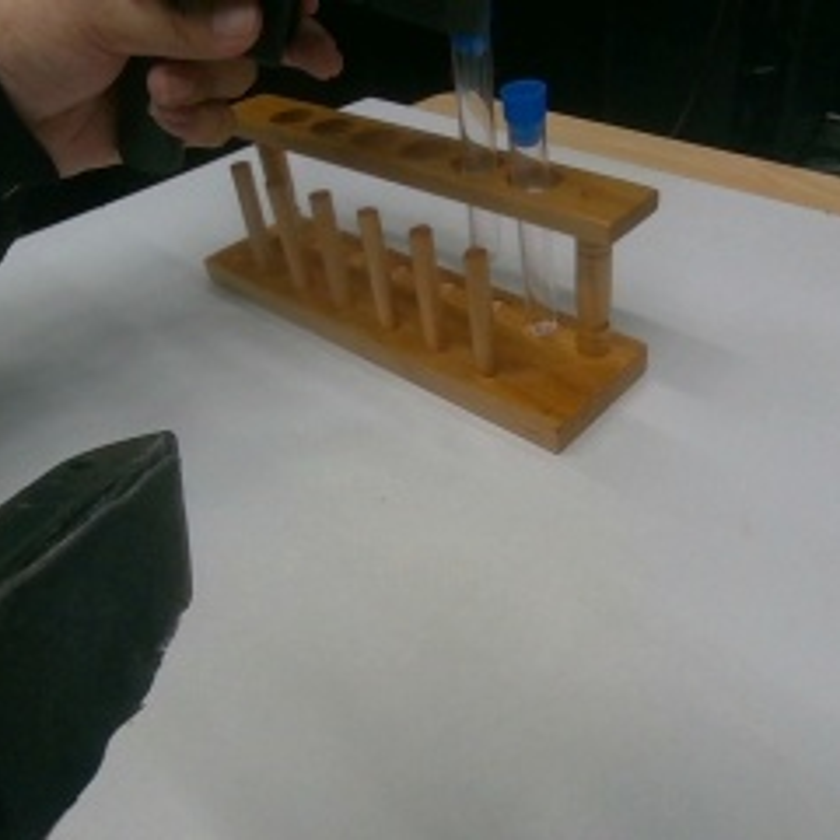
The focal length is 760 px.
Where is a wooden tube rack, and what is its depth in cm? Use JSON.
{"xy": [558, 365], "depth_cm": 32.3}
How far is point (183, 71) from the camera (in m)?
0.27
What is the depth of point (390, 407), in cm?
33.4
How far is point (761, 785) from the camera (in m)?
0.20
